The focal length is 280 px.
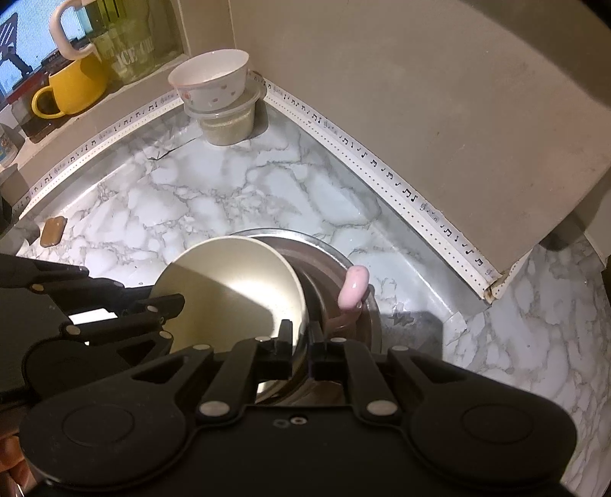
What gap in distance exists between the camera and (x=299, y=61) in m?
0.282

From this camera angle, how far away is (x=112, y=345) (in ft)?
0.335

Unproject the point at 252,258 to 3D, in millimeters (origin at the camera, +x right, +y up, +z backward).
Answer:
(-30, 0, -181)

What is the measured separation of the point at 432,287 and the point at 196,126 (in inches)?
17.56

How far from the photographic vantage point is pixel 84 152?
33.8 centimetres

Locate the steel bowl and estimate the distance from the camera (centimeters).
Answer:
(332, 268), 22.5 centimeters

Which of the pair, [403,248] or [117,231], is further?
[117,231]

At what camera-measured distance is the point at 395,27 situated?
157 mm

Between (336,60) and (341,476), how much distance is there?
31.4 centimetres

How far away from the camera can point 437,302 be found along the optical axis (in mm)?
287

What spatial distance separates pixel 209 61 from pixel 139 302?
0.371 m

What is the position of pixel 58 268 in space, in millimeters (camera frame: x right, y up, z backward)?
(-149, -6, -129)

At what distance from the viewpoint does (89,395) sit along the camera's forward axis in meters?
0.050

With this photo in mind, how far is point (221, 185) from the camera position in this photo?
0.369 m

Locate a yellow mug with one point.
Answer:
(71, 90)

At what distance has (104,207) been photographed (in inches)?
14.24

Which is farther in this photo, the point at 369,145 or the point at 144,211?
the point at 144,211

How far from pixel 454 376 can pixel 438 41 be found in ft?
0.684

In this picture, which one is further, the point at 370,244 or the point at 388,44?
the point at 370,244
